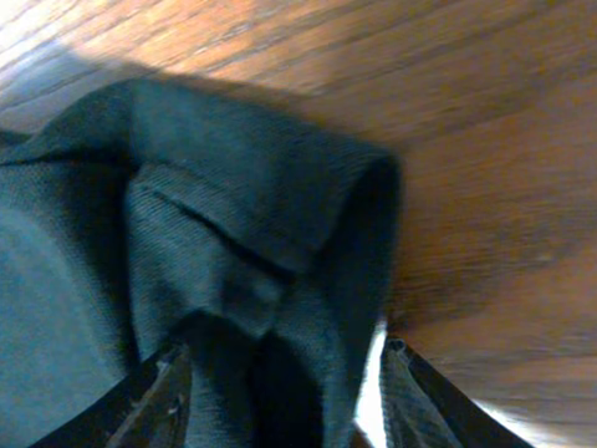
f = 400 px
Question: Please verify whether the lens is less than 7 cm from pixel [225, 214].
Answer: Nope

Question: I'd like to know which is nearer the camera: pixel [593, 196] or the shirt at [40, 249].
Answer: pixel [593, 196]

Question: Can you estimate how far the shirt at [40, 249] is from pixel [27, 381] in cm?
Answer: 6.8

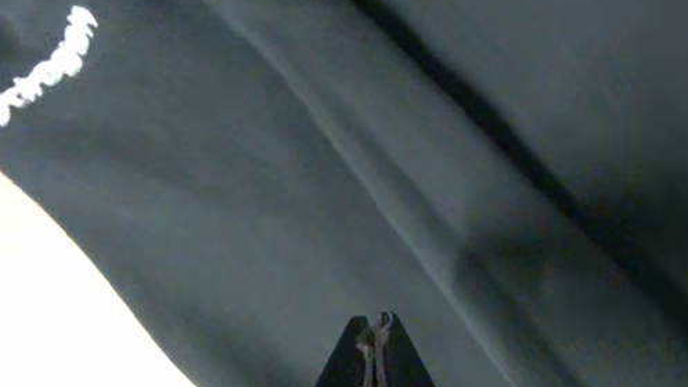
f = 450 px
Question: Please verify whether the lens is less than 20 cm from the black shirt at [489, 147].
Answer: Yep

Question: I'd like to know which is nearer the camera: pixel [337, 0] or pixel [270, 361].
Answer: pixel [337, 0]

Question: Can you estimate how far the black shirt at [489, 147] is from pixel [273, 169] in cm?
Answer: 7.3

